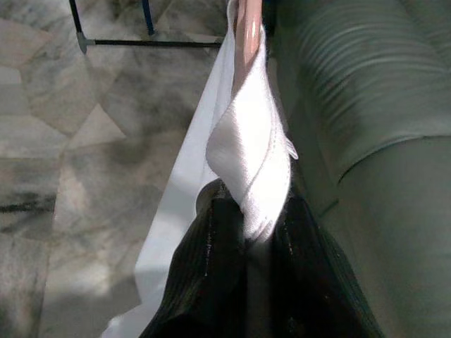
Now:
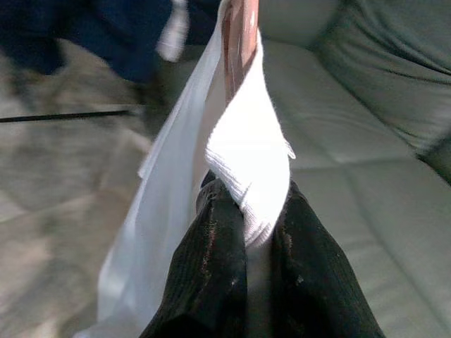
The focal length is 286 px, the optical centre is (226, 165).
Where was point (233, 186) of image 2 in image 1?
moved
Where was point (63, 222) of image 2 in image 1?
[158, 152]
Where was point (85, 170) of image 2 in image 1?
[181, 103]
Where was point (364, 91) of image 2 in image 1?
out of view
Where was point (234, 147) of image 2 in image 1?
moved
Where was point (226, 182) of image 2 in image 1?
moved
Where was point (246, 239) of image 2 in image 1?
moved
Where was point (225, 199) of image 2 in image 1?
on the gripper
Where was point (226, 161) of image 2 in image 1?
moved
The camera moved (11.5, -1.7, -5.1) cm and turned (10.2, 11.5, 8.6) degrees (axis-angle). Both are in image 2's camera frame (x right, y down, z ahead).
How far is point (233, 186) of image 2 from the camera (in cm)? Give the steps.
Same point in image 1: it moved, so can't triangulate
Estimated depth: about 6.8 cm
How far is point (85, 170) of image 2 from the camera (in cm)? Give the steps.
Same point in image 1: (181, 103)
Lens distortion: small
With the camera's turn undone = (181, 103) rotated by (-10.2, -11.5, -8.6) degrees = (116, 165)
Disparity in x = 116 - 85 = 31 px
Pixels from centre = 116 - 226 = -110 px
Depth = (focal length * move right - pixels from centre * move ahead) / disparity = (286 * 11.5 - (-110) * (-5.1)) / 31 = (3289 - 561) / 31 = 2728 / 31 = 88.0 cm
